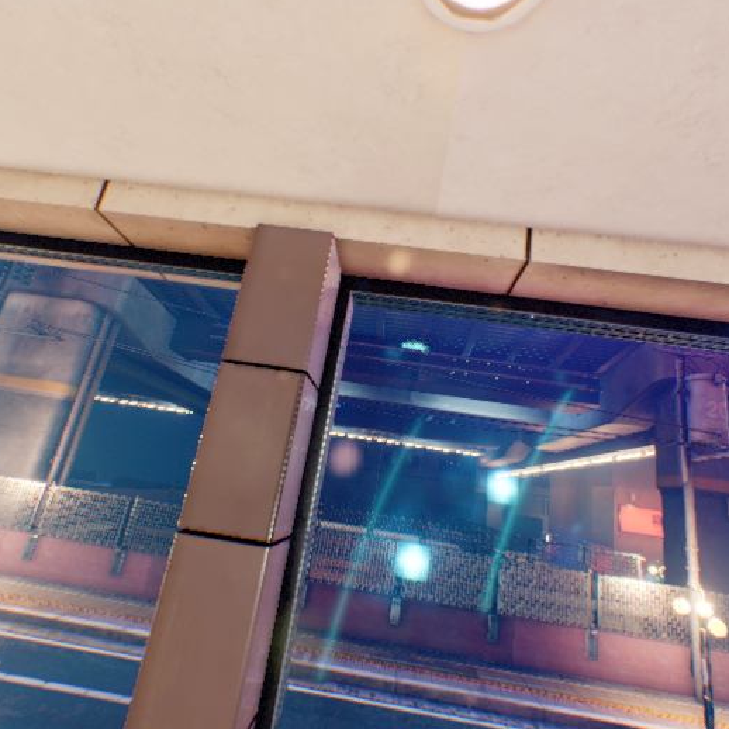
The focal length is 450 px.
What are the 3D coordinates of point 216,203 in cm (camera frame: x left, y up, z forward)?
(61, 67, 184)

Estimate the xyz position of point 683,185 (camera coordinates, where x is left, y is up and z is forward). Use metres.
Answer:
(-1.03, 0.58, 1.40)

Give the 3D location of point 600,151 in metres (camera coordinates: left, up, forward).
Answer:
(-0.72, 0.65, 1.32)

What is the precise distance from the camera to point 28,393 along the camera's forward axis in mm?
14566

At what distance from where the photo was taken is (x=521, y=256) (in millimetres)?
1712

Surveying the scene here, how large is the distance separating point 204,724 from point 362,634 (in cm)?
1099

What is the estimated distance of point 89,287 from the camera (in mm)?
15311

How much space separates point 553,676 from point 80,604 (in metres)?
10.6

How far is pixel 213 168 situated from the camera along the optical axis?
5.60 ft

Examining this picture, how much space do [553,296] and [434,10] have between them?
4.31 ft

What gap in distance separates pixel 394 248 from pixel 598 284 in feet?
2.77

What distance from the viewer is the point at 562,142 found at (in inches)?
51.7

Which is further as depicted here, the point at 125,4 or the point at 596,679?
the point at 596,679

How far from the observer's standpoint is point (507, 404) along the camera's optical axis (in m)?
23.2

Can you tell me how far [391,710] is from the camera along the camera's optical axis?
803 centimetres

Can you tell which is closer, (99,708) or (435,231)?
(435,231)

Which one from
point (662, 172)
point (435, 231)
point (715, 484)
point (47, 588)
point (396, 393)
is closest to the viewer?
point (662, 172)

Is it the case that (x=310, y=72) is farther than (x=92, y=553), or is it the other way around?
(x=92, y=553)

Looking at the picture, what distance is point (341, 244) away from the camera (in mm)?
1813

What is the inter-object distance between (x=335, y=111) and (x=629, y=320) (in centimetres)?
149

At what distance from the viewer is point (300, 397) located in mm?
1575

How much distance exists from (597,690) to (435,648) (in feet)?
11.4

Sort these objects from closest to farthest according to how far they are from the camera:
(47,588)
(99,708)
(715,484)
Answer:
(99,708), (47,588), (715,484)
